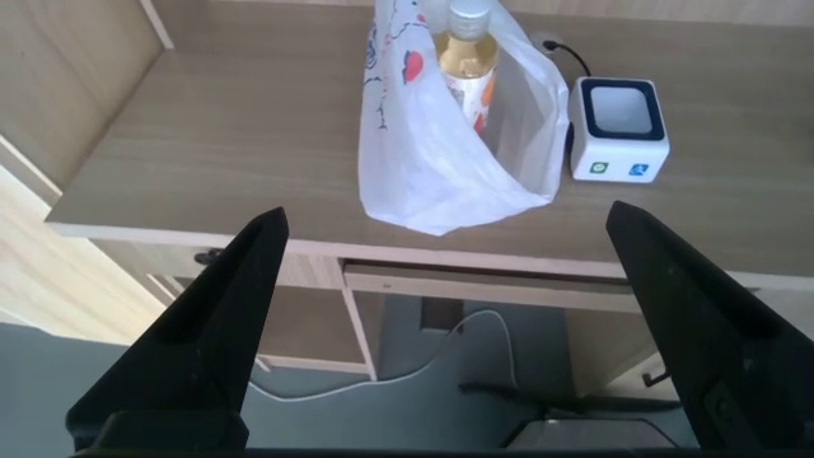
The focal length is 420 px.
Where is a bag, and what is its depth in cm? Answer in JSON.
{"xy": [439, 186], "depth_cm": 36.2}
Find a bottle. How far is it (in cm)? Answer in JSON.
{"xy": [467, 50], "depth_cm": 39.4}
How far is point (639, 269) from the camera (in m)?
0.114
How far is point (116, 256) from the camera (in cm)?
61.4
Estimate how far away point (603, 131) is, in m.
0.462
